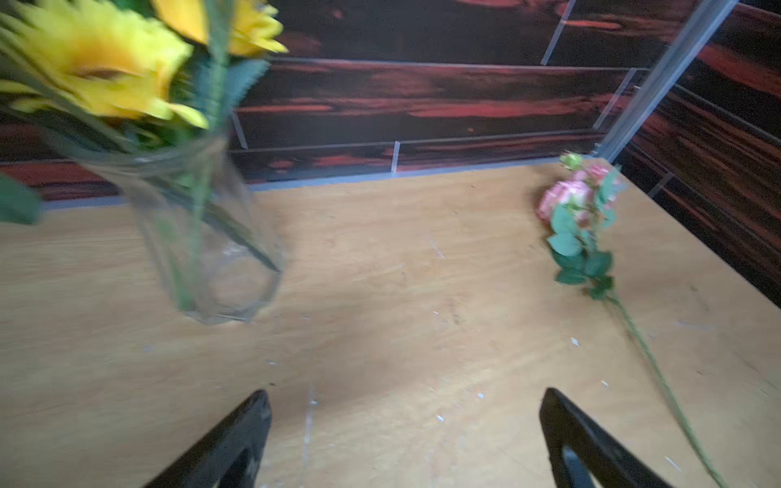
Input: Calling sorted(objects, key=lambda o: o.y) on pixel coordinates with y pointing down, which is last, the pink rose at pixel (565, 192) or the yellow sunflower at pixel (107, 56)?
A: the pink rose
B: the yellow sunflower
Output: A: the pink rose
Input: Which way should I push the pink rose at pixel (565, 192) to get it farther from the yellow sunflower: right or left, from the camera's view?
A: left
B: right
Output: B: right
Input: Which horizontal direction in the image must a gripper holding the pink rose at pixel (565, 192) go to deliver it to the yellow sunflower, right or left?
A: right
B: left
Output: B: left
Input: If y coordinates were measured upward from the bottom edge of the photo, which of the pink rose at pixel (565, 192) or the yellow sunflower would have the larger y?
A: the pink rose
B: the yellow sunflower
Output: B: the yellow sunflower
